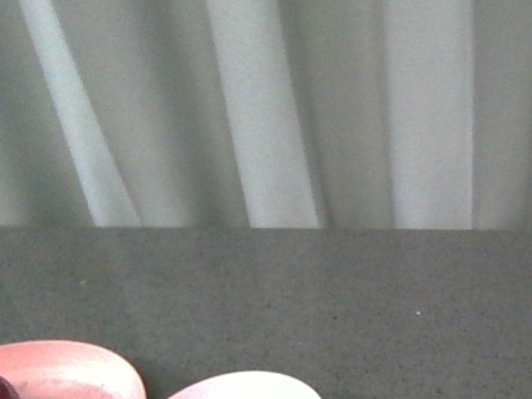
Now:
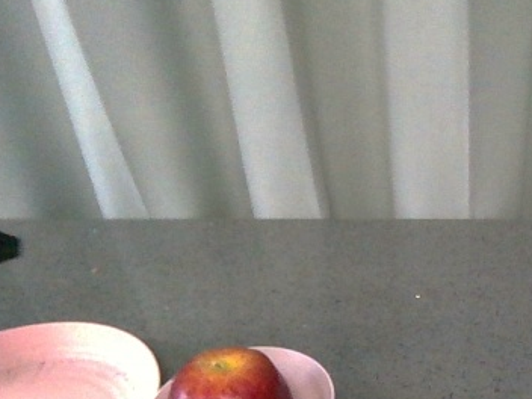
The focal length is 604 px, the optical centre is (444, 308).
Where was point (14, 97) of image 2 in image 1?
[2, 100]
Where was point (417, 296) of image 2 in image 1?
[418, 313]
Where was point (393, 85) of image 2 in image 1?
[395, 91]
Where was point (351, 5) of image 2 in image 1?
[351, 8]
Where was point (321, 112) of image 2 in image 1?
[319, 119]
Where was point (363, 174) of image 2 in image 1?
[363, 182]
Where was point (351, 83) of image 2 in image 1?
[351, 89]
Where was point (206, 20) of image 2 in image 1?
[201, 23]
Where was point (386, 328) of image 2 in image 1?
[385, 347]
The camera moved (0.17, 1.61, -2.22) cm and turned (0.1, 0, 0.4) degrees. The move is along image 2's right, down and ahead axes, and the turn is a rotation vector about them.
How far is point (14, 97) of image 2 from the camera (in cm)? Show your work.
Same point in image 1: (2, 100)
Lens distortion: too large to triangulate
Depth ≈ 66.8 cm
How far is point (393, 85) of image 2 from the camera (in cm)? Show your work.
Same point in image 1: (395, 91)
Lens distortion: small
Without the rotation = (395, 91) rotated by (-0.1, 0, -0.4) degrees = (394, 93)
Disparity in y = 93 - 85 = 8 px, too small to triangulate
Depth ≈ 63.1 cm
